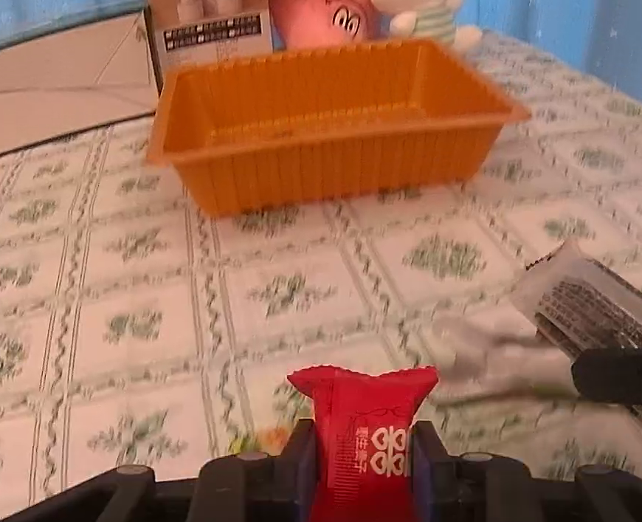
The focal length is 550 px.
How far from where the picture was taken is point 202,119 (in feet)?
1.708

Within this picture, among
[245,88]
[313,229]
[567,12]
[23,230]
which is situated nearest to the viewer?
[313,229]

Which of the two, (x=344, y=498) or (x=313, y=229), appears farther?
(x=313, y=229)

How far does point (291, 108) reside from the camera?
1.757 ft

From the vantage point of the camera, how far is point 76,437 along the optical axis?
10.37 inches

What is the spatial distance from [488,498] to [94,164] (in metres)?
0.517

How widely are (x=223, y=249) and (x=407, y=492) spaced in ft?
0.902

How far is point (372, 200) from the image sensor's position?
41.8 centimetres

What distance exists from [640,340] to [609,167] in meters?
0.331

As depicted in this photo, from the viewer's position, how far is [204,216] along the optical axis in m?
0.419

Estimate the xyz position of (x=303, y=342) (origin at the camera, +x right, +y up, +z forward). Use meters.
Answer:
(-0.010, -0.046, 0.309)

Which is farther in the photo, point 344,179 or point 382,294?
point 344,179

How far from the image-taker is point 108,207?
43.9cm

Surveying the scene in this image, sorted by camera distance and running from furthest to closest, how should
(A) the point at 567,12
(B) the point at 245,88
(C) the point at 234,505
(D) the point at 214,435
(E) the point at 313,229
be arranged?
(A) the point at 567,12 > (B) the point at 245,88 > (E) the point at 313,229 > (D) the point at 214,435 > (C) the point at 234,505

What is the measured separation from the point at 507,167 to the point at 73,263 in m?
0.357

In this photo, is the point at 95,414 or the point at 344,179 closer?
the point at 95,414

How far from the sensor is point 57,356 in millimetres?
312

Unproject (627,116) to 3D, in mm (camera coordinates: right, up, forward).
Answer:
(329, 164, 520)

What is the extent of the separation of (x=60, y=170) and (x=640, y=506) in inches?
21.87

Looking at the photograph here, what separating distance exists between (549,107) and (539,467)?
43.1cm

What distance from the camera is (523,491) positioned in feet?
0.267

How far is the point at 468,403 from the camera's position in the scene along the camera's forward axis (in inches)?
10.41

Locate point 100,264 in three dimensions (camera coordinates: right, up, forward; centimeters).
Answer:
(-16.1, -0.1, 38.2)
